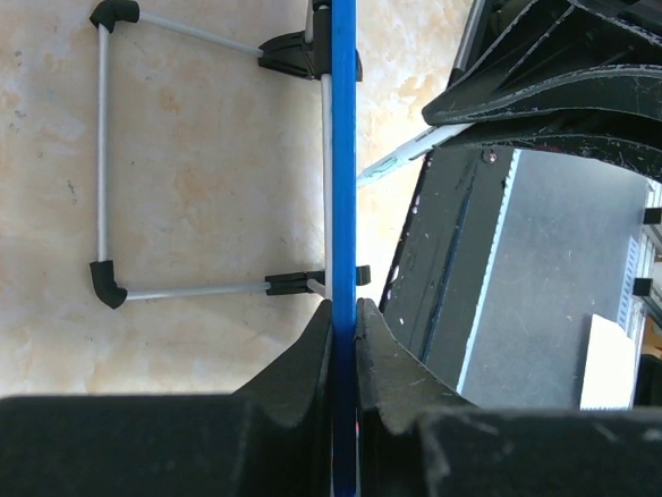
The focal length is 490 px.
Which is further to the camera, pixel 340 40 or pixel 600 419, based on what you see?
pixel 340 40

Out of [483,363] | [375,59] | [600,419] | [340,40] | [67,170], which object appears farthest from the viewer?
[483,363]

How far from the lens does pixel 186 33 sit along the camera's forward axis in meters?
0.28

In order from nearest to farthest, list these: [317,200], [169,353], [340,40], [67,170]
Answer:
[340,40] < [67,170] < [169,353] < [317,200]

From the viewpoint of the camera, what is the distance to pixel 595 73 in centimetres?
17.7

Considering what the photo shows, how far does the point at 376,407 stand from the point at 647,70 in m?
0.16

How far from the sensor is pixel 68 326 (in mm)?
246

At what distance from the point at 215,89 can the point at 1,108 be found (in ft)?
0.37

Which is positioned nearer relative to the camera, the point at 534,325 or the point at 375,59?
the point at 375,59

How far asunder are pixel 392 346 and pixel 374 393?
2.7cm

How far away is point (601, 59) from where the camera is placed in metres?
0.19

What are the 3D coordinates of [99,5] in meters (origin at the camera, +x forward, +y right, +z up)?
(0.251, -0.118, 0.124)

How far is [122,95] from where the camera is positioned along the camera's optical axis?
0.864 ft

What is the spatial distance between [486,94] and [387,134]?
175 mm

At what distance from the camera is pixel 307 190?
0.34m

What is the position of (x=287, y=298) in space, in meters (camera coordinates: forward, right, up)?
(0.332, -0.029, -0.034)

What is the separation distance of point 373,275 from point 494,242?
17.1 cm

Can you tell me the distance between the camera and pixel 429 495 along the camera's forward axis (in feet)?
0.10

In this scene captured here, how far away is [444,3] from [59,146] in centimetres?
35.7

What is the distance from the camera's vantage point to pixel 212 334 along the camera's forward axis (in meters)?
0.30

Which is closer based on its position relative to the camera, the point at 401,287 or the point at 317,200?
the point at 317,200

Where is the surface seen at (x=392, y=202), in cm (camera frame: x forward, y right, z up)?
(39.9, 5.1, 3.7)

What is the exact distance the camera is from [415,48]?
0.42 metres
